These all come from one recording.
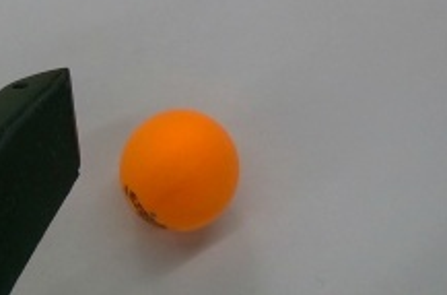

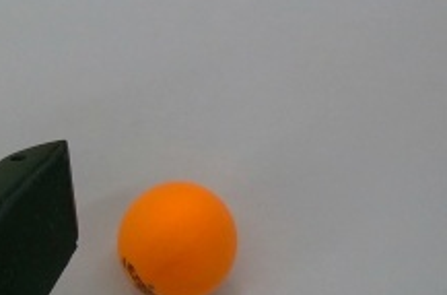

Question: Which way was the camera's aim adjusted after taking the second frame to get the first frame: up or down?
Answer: down

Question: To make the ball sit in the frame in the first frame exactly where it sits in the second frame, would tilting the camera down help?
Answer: no

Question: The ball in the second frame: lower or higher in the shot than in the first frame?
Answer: lower

